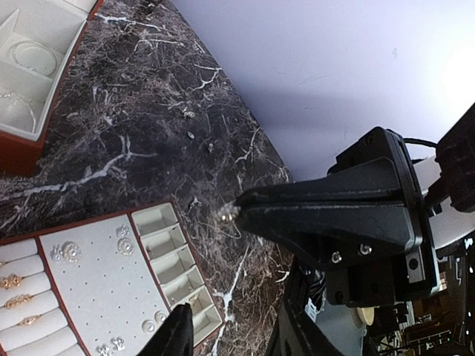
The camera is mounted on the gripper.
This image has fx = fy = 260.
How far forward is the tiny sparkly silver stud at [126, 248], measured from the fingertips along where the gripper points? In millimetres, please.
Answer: approximately 100 millimetres
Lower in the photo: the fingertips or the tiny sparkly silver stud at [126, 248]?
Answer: the fingertips
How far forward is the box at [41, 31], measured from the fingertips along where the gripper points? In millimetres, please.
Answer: approximately 186 millimetres
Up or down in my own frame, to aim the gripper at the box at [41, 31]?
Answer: up
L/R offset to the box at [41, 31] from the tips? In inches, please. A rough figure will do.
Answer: left by 9 inches
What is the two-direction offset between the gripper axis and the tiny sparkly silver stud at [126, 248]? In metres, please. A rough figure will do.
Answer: left by 0.09 metres / down by 0.05 metres
